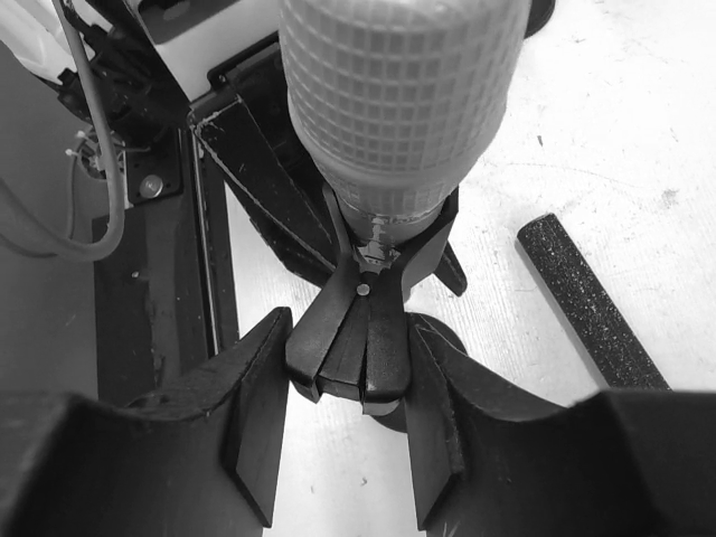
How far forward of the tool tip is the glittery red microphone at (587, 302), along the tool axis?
~13.4 cm
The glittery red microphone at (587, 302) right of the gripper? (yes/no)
yes
